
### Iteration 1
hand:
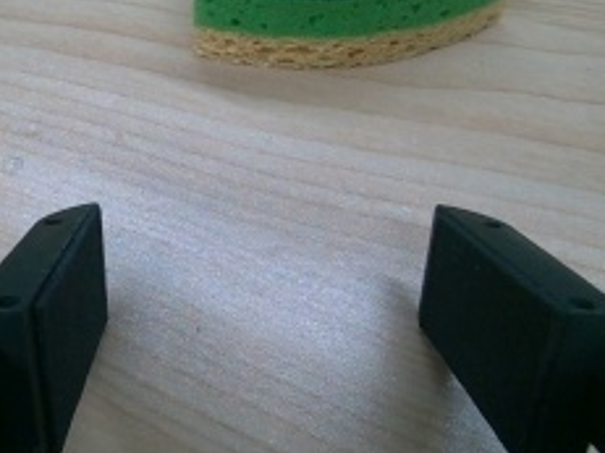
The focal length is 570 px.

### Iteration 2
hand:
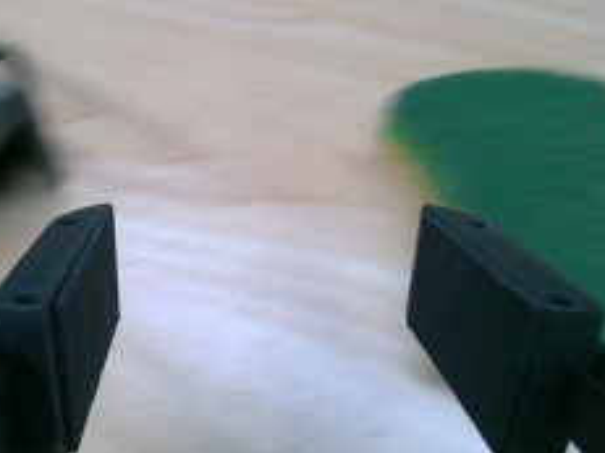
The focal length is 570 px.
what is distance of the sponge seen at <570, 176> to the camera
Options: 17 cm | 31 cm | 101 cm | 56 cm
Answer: 17 cm
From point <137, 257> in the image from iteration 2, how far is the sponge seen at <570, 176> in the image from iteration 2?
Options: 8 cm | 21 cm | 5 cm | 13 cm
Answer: 13 cm
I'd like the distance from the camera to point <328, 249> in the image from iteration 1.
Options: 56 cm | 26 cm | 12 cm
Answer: 12 cm
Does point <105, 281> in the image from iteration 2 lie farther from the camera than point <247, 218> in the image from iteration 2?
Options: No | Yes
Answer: No
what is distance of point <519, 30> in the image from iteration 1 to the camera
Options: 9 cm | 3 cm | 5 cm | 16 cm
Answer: 16 cm
